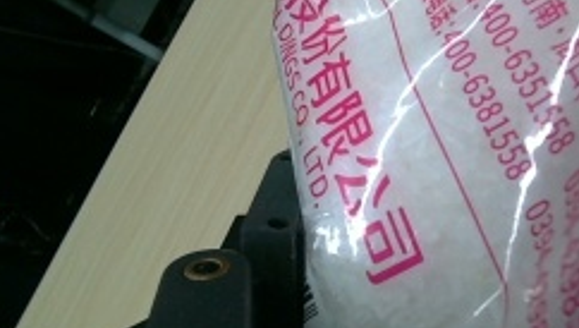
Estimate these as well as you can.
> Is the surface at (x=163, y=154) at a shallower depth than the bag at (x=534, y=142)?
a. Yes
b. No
b.
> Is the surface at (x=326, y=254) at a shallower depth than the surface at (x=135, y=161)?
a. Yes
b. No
a.
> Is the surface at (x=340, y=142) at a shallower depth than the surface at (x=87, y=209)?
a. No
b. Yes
b.
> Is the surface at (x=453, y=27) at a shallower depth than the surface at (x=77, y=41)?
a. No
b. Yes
b.
